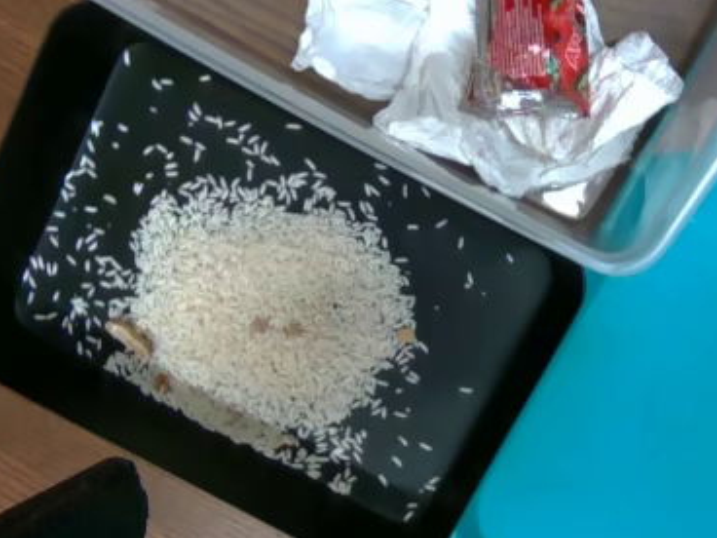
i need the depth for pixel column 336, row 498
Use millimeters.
About 344 mm from the camera.
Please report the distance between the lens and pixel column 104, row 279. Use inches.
14 in or so.
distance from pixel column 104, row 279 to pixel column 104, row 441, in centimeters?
It comes to 9 cm.
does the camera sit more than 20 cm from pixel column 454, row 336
yes
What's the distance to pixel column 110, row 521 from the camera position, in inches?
Pixel column 110, row 521 sits about 4 in away.
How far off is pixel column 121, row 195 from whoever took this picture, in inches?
14 in from the camera.
